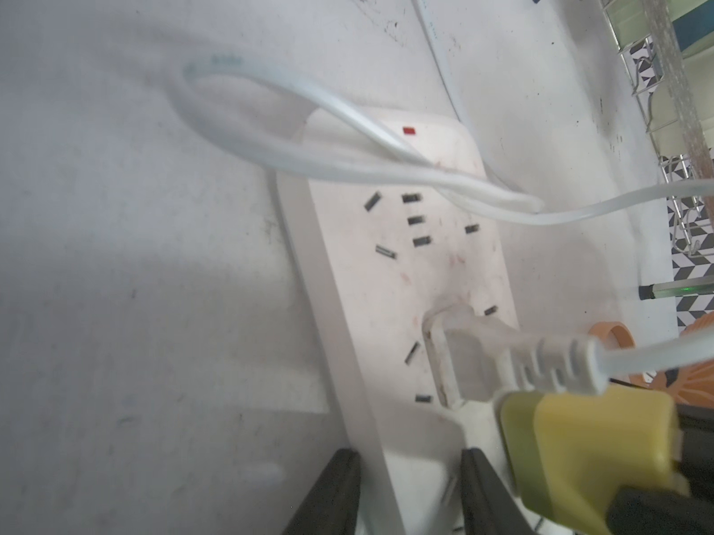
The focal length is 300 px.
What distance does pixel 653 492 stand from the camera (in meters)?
0.07

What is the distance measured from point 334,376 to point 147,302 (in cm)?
5.2

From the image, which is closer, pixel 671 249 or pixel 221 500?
pixel 221 500

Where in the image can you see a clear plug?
[462,361]

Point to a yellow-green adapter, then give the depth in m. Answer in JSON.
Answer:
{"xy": [587, 445], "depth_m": 0.087}

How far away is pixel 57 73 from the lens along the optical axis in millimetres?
74

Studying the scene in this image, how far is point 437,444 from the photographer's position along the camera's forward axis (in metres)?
0.09

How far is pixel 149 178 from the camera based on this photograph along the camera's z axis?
80mm

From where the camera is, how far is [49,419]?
0.215 ft

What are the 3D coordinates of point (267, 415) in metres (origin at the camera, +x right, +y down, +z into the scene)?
(-0.026, 0.041, 0.088)

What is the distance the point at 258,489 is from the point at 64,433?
46 mm

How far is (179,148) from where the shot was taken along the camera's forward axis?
0.09 meters

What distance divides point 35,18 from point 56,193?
3.6 centimetres

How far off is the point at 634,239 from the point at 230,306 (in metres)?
0.46

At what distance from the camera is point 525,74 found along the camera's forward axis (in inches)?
8.53

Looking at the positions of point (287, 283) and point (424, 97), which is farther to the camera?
point (424, 97)

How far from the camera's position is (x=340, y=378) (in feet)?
0.30

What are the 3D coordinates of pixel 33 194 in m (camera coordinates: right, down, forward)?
(-0.067, -0.014, 0.069)

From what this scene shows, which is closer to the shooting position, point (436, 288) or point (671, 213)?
point (436, 288)

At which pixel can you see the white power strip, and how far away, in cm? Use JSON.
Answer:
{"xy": [402, 278], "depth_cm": 9.5}
